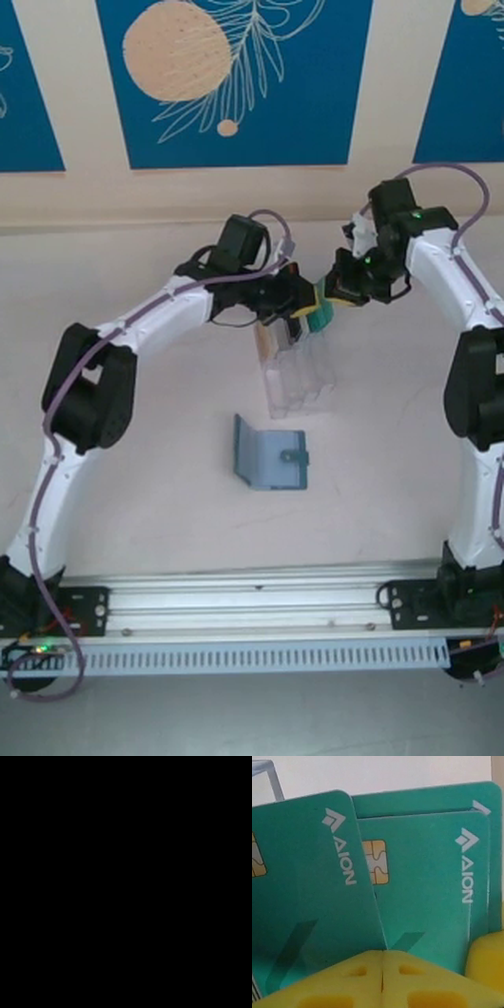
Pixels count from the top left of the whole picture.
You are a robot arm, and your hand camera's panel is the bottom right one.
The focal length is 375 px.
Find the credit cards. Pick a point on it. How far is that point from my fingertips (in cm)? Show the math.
Where the fingertips would meet: pixel (383, 969), depth ≈ 9.4 cm
Credit cards: pixel (429, 879), depth ≈ 8.3 cm
Ahead = object depth - fingertip depth = 8.3 - 9.4 = -1.1 cm
Right of the fingertips ≈ 1.0 cm
Down from the fingertips ≈ -2.4 cm
Total distance = √(ahead² + right² + down²) = √((-1.1)² + 1.0² + (-2.4)²) = 2.8 cm
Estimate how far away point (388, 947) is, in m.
0.091
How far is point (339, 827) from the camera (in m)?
0.076
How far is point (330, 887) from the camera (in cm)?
8.1
